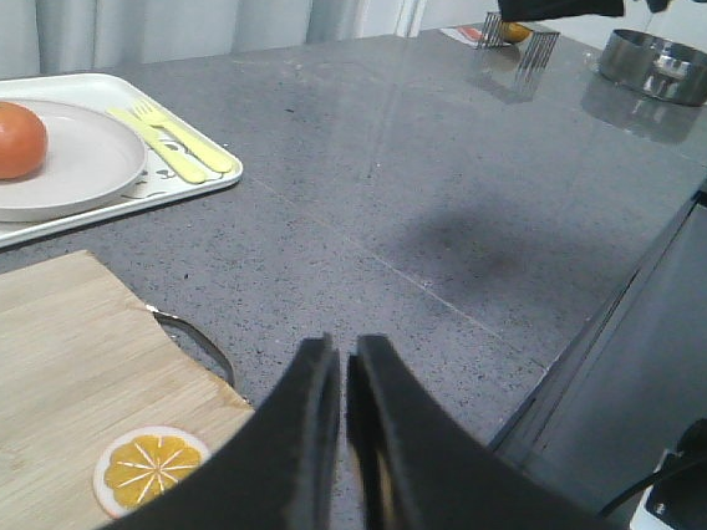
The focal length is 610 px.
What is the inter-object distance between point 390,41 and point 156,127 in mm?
662

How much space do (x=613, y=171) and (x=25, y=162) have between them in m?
0.732

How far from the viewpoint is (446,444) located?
0.264 ft

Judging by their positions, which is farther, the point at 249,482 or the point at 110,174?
the point at 110,174

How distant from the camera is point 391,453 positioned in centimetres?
7.9

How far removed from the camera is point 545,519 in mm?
64

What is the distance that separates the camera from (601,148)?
0.925 meters

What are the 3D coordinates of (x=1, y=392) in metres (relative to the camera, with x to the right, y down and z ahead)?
(-0.190, 0.069, 0.334)

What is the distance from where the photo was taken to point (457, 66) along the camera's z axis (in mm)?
1132

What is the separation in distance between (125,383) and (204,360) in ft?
0.196

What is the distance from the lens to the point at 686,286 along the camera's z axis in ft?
3.296

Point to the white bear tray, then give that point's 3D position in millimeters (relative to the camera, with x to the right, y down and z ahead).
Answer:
[181, 189], at (-159, -69, 557)

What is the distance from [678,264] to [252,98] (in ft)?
2.368

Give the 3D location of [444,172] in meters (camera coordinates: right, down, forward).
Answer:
(0.111, -0.112, 0.734)

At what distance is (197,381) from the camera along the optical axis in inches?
14.55

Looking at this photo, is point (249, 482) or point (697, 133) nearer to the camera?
point (249, 482)

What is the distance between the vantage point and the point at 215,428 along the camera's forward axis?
0.346m

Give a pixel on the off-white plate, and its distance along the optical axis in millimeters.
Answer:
(88, 162), 563 millimeters

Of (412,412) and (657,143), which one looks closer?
(412,412)
